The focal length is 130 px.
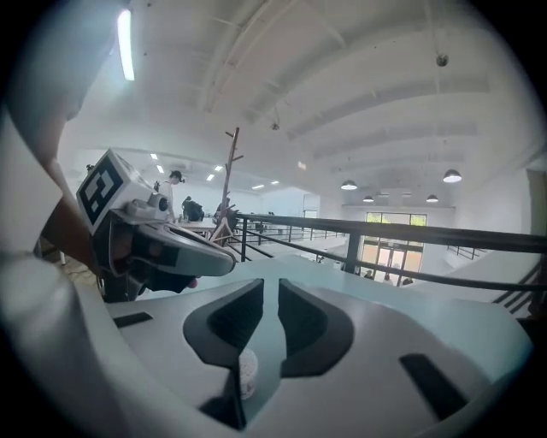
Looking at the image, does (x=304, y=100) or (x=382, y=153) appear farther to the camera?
(x=382, y=153)

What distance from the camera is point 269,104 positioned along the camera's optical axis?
2.645 meters

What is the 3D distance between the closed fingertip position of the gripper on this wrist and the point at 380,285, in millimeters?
667

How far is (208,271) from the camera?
11.7cm

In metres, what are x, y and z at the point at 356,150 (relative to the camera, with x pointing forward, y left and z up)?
(3.724, -2.877, 2.255)

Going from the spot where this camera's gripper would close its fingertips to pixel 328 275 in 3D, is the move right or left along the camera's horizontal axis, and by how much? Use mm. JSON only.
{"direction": "right", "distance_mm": 285}

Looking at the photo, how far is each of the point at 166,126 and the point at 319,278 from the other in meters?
4.141

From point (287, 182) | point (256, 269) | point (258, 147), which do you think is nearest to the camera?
point (256, 269)

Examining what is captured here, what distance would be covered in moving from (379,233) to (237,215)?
183.0 cm

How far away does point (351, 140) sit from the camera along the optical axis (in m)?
3.483

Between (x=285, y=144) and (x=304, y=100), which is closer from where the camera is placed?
(x=304, y=100)

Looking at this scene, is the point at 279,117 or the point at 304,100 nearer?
the point at 304,100

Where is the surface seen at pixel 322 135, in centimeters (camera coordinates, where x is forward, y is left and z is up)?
(364.4, -159.4, 258.5)

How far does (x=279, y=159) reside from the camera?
4.309 metres

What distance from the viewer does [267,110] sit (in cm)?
285.1

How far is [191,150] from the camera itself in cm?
277.3

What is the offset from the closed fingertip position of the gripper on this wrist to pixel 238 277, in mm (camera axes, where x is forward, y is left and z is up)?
(421, 148, -220)

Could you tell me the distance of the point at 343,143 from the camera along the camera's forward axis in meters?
3.723

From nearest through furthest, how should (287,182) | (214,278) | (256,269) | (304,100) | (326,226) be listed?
1. (214,278)
2. (256,269)
3. (326,226)
4. (304,100)
5. (287,182)

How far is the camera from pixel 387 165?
3.723 m

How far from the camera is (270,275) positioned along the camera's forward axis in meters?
0.575

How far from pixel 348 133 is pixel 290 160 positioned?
2172mm

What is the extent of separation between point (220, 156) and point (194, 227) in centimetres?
208.0

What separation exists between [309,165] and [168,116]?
491.2 cm

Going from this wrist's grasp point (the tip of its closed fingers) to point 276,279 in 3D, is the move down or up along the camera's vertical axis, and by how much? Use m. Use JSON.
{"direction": "down", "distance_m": 0.231}

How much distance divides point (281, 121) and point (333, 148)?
210.9 centimetres

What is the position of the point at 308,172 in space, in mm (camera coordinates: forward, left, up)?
(5005, -1412, 1753)
